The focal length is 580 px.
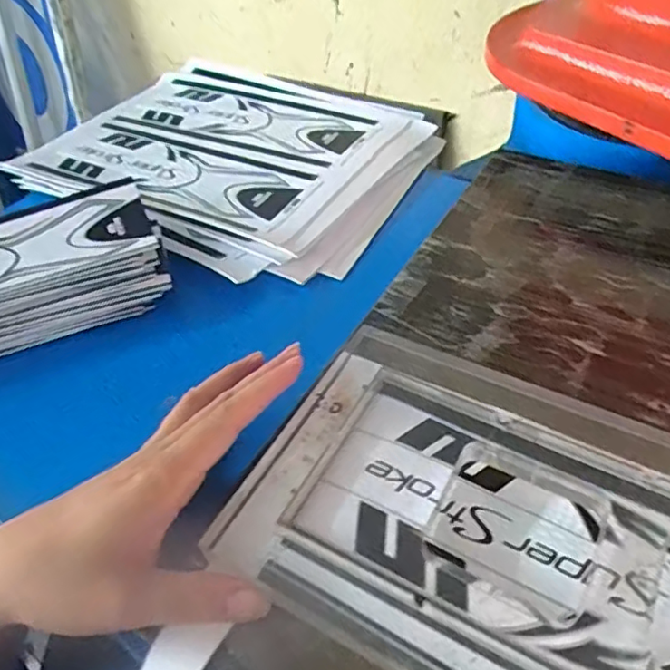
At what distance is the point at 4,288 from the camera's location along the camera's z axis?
1.317 feet

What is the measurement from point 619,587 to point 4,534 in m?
0.271

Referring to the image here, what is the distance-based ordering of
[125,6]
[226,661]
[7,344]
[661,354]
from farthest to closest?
1. [125,6]
2. [7,344]
3. [661,354]
4. [226,661]

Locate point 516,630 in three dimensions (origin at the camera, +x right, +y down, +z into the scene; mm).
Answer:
(72, 117, 234)

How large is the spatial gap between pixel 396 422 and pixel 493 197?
23.7cm

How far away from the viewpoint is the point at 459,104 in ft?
3.563

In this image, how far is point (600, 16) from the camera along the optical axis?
48.6cm

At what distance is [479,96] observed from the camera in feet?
3.355

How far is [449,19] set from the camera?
98.8 cm

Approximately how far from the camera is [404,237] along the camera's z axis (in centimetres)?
47.8

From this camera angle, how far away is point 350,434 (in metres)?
0.297

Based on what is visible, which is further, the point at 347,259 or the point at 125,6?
the point at 125,6

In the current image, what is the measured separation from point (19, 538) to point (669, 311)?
0.379 m

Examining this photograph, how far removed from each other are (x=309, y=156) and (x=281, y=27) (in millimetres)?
902

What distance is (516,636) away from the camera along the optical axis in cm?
23.3

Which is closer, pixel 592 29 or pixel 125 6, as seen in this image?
pixel 592 29

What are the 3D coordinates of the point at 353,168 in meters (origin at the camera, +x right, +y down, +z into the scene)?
(0.016, -0.150, 0.520)

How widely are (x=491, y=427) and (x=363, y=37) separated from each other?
104.2cm

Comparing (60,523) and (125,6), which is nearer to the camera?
(60,523)

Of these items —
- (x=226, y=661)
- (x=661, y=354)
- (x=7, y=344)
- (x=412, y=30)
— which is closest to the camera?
(x=226, y=661)

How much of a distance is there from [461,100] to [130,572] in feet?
3.413

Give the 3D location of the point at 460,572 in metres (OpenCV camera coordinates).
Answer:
(0.053, 0.101, 0.252)

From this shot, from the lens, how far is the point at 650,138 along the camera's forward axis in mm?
397
